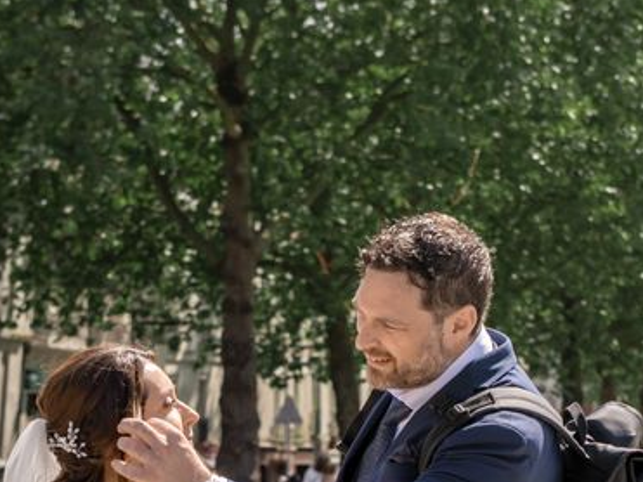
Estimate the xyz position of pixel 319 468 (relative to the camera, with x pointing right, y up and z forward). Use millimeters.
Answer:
(-23, -3046, 32074)

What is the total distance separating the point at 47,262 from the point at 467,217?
740 cm

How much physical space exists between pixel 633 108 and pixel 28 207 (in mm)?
10354

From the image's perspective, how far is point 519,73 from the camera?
37.3 m

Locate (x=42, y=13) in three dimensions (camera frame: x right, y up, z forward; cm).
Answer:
(-415, 339, 3564)

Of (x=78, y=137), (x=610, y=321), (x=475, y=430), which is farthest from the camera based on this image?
(x=610, y=321)

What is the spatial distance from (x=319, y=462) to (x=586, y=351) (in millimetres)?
21429

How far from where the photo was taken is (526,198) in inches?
1662

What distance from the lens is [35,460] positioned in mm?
4508

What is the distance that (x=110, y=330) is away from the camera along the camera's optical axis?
46968mm

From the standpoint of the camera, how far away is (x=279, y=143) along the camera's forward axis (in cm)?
4046

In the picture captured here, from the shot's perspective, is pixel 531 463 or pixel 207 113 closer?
pixel 531 463

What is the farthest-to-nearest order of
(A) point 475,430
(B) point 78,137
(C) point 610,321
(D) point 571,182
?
(C) point 610,321 → (D) point 571,182 → (B) point 78,137 → (A) point 475,430

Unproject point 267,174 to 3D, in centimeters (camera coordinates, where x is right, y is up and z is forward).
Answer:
(-89, 110, 3959)

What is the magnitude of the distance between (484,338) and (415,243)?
0.26 meters

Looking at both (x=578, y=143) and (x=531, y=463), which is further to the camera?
(x=578, y=143)

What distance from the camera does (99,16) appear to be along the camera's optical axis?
118ft

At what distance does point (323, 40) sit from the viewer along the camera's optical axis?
37.9 metres

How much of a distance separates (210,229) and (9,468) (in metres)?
39.3

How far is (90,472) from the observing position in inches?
174

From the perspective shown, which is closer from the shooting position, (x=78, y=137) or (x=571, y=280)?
(x=78, y=137)

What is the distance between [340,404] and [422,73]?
9.31 meters

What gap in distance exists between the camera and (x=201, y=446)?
55106 millimetres
